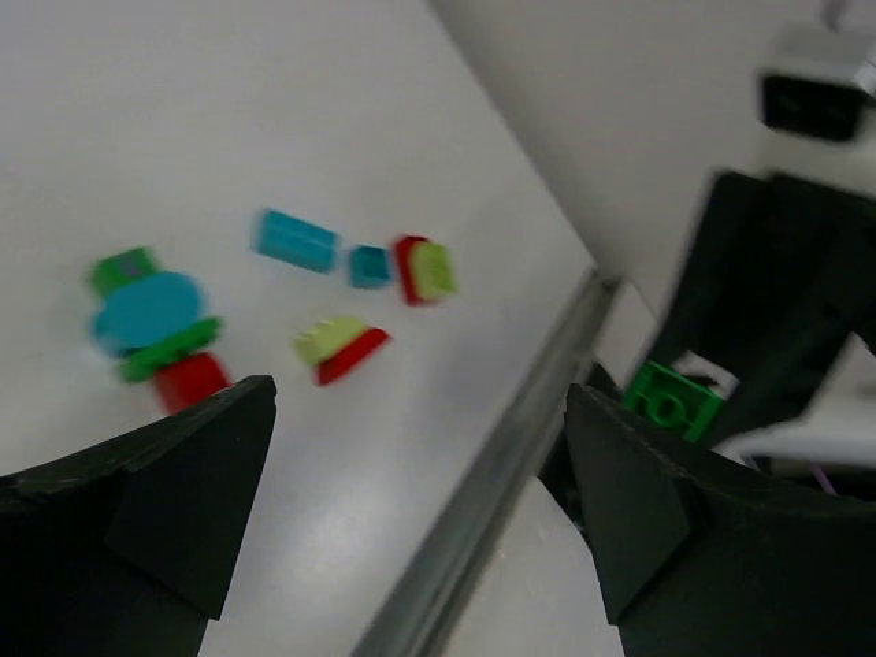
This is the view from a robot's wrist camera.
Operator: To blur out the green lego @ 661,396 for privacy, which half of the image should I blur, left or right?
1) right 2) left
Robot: 1) right
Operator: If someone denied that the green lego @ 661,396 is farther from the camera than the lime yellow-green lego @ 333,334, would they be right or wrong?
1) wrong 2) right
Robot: 2) right
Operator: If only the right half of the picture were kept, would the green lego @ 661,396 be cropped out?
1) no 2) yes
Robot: 1) no
